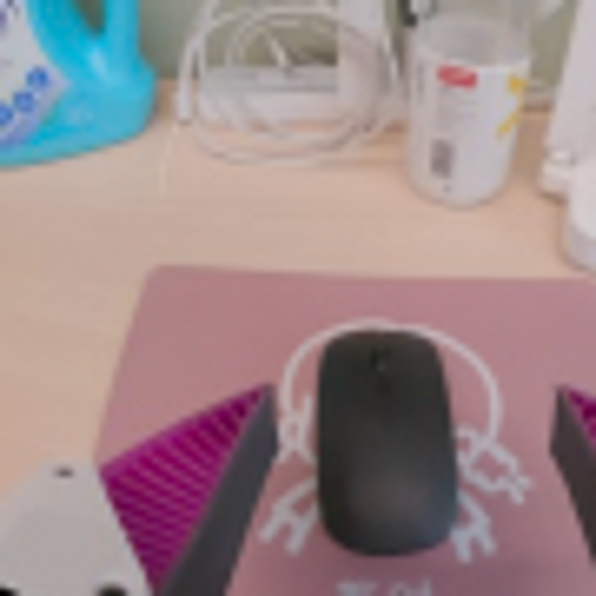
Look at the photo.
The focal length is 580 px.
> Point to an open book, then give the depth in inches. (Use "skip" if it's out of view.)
skip
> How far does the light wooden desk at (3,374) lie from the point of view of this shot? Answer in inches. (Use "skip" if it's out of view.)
approx. 11.6 inches
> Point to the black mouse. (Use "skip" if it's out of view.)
(394,440)
